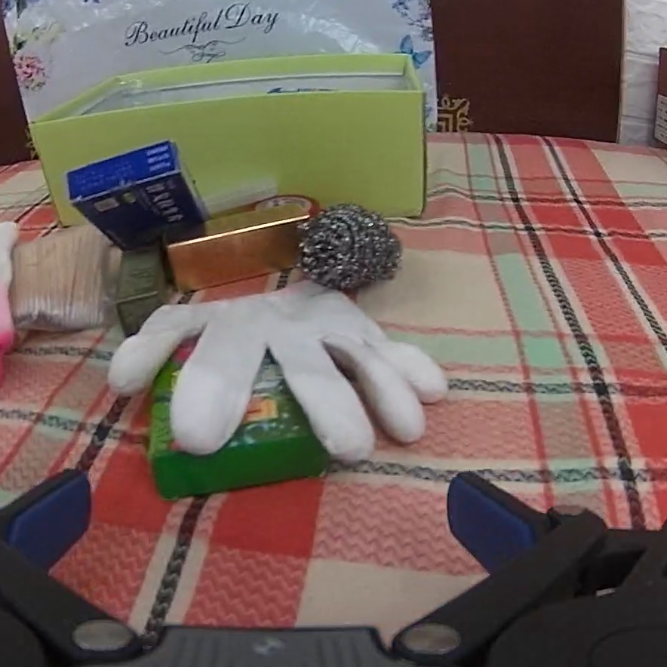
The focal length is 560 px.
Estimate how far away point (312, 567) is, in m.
0.160
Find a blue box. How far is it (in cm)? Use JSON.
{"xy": [136, 193], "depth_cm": 26.0}
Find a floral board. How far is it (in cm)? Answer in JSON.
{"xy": [211, 15], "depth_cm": 51.4}
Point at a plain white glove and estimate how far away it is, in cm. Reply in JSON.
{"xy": [287, 355], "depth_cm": 20.8}
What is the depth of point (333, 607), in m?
0.148
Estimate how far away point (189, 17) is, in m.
0.519
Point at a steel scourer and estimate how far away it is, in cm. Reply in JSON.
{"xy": [348, 246], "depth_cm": 26.0}
